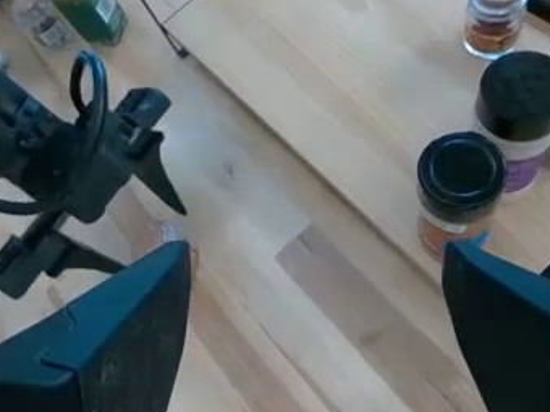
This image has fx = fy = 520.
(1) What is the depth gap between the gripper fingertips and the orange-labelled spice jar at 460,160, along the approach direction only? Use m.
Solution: In the gripper's forward direction, the gap from the tips to the orange-labelled spice jar at 460,160 measures 0.160 m.
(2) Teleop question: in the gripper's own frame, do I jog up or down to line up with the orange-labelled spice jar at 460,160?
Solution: In the end effector's frame, the vertical direction toward the orange-labelled spice jar at 460,160 is down.
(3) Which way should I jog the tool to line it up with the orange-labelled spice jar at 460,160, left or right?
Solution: To line up with the orange-labelled spice jar at 460,160, the gripper must shift right.
